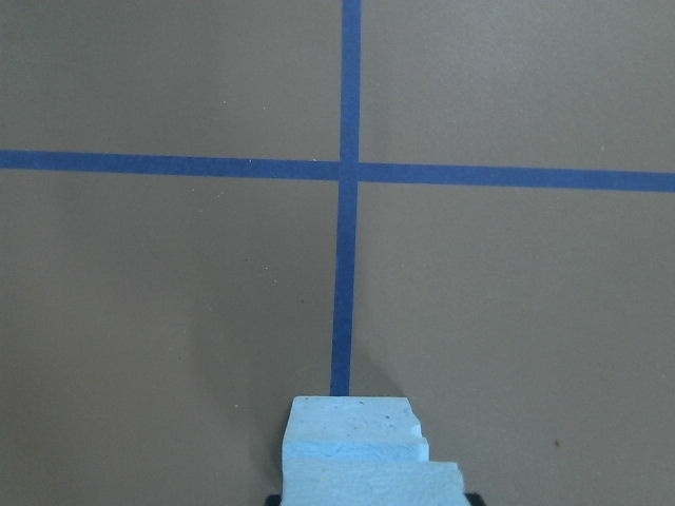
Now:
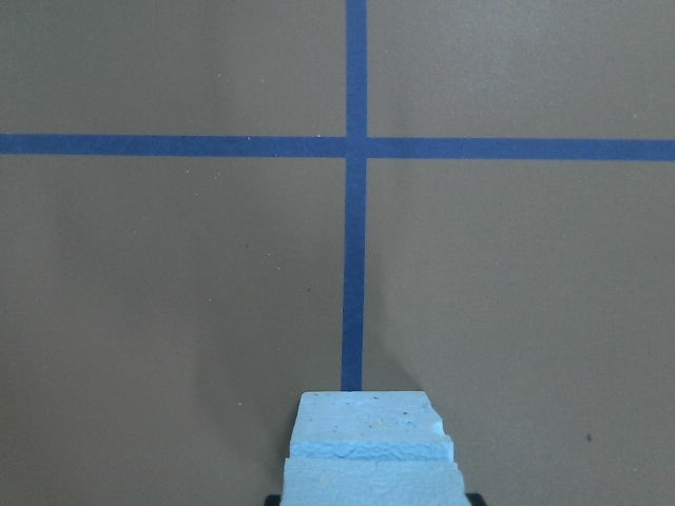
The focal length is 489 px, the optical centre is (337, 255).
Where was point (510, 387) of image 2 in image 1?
[486, 395]
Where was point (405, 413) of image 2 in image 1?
[387, 417]
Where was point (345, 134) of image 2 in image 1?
[338, 159]
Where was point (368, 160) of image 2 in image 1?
[359, 184]
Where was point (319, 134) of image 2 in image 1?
[314, 158]
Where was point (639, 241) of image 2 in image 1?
[605, 263]
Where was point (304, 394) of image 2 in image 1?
[295, 398]
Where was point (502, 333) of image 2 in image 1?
[479, 345]
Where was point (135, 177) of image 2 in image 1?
[144, 194]
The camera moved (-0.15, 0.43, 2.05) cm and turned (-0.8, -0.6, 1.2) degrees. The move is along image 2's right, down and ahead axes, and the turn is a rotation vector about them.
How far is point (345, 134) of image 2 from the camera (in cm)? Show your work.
In image 1: (338, 159)
Lens distortion: small
Corrected for the turn = (338, 159) rotated by (0.8, 0.6, -1.2) degrees = (341, 152)
Disparity in y = 152 − 134 = 18 px
Pixels from centre = 152 − 255 = -103 px
Depth = (focal length × move down − pixels from centre × move ahead) ÷ disparity = (489 × 0.43 − (-103) × 2.05) ÷ 18 = (210.27 − (-211.15)) ÷ 18 = 421.42 ÷ 18 = 23.4 cm
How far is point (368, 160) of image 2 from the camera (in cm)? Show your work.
In image 1: (359, 184)
Lens distortion: small
Corrected for the turn = (359, 184) rotated by (0.8, 0.6, -1.2) degrees = (363, 176)
Disparity in y = 176 − 160 = 16 px
Pixels from centre = 176 − 255 = -79 px
Depth = (focal length × move down − pixels from centre × move ahead) ÷ disparity = (489 × 0.43 − (-79) × 2.05) ÷ 16 = (210.27 − (-161.95)) ÷ 16 = 372.22 ÷ 16 = 23.3 cm
